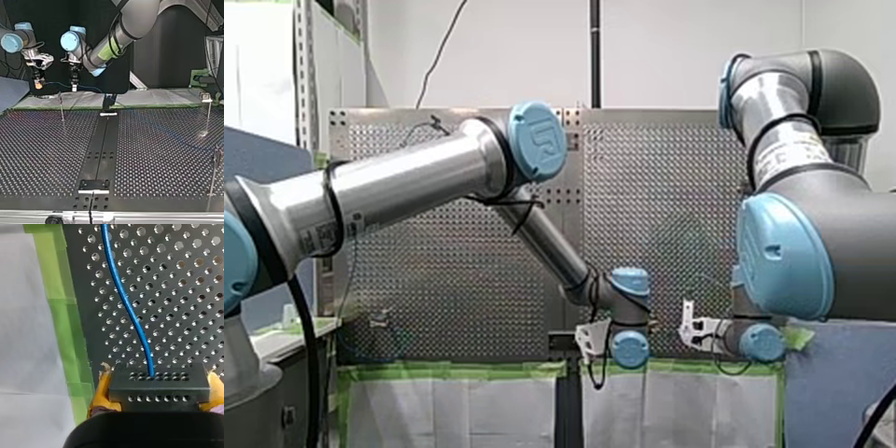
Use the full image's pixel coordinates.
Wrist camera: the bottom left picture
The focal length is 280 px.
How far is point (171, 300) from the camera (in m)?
0.337
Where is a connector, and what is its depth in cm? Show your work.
Position in the image: (159, 386)
Edge pixels: (109, 387), (209, 387)
Size in pixels = 209 - 109 = 100 px
Real size ≈ 4.2 cm
Depth = focal length × real size / size in pixels = 280 × 4.2 / 100 = 11.8 cm
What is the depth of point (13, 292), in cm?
38.3
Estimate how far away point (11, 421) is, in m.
0.497
